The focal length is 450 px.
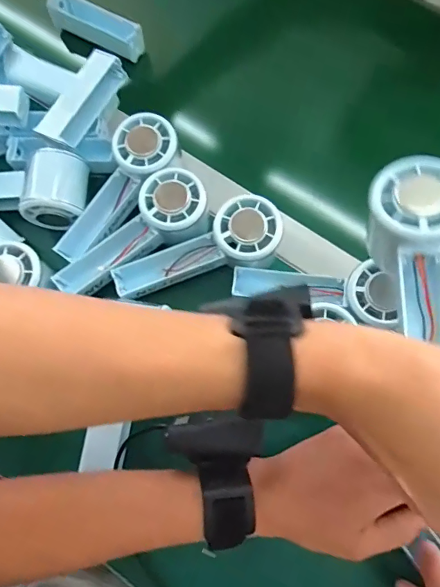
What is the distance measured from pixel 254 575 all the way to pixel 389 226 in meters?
0.299

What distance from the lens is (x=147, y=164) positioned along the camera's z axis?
0.402 m

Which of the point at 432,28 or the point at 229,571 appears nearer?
the point at 229,571

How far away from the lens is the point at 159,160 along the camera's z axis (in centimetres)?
40.2

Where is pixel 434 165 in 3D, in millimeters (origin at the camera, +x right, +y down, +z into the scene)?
(129, -77, 268)

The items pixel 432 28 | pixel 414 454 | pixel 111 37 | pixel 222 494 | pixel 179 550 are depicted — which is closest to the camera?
pixel 414 454

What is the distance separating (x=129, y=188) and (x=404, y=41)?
1.771 ft

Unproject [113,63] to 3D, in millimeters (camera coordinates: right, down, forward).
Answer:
(-100, -217, 430)

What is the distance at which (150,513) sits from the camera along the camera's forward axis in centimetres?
30.8

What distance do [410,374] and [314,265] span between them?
236mm

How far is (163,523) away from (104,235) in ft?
0.797

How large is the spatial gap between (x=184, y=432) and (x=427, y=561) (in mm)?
188

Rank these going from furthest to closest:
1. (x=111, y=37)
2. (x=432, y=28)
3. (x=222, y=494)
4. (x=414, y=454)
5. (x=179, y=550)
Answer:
(x=432, y=28), (x=111, y=37), (x=179, y=550), (x=222, y=494), (x=414, y=454)

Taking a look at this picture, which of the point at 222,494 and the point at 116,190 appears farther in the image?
the point at 116,190

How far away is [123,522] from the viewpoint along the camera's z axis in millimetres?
301

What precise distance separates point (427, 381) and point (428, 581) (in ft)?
0.632

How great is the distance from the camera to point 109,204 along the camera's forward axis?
1.408 feet

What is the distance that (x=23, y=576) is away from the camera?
0.294 meters

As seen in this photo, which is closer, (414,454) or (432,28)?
(414,454)

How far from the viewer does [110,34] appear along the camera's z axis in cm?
47.0

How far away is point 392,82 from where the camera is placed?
2.416ft

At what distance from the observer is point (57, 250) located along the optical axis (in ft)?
1.358

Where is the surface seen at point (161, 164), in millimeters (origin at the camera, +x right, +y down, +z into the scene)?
(-51, -113, 401)
